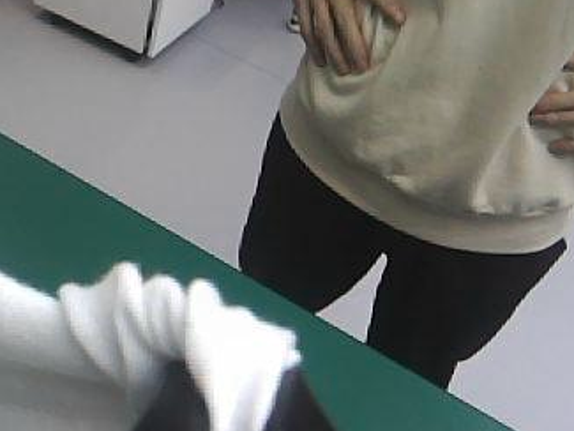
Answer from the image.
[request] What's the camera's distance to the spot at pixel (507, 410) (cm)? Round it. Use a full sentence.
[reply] Seen from the camera, the spot at pixel (507, 410) lies at a depth of 183 cm.
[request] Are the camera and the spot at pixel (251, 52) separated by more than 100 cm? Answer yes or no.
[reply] Yes.
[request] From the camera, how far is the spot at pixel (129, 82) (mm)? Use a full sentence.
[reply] From where the picture was taken, the spot at pixel (129, 82) is about 2442 mm away.
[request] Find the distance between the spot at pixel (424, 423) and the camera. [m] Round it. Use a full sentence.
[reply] The estimated depth of the spot at pixel (424, 423) from the camera is 0.77 m.
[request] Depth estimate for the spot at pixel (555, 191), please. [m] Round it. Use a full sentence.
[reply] In this image, the depth of the spot at pixel (555, 191) is roughly 0.93 m.
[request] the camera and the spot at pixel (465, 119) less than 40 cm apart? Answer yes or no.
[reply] No.
